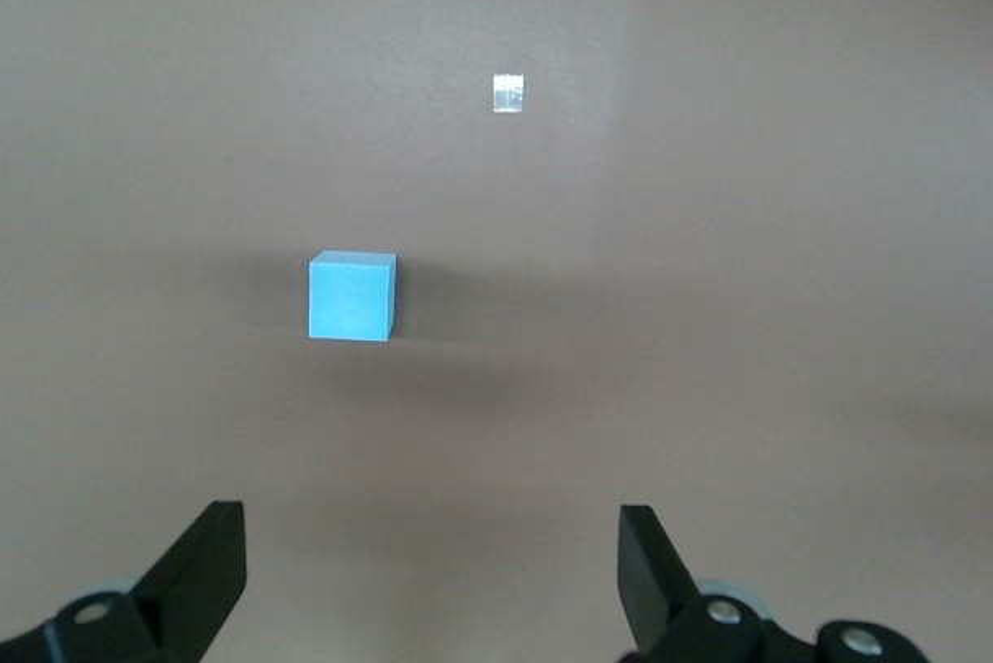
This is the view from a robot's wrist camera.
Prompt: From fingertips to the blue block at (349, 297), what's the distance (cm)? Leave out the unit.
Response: 34.0

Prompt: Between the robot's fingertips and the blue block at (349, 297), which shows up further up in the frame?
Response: the blue block at (349, 297)

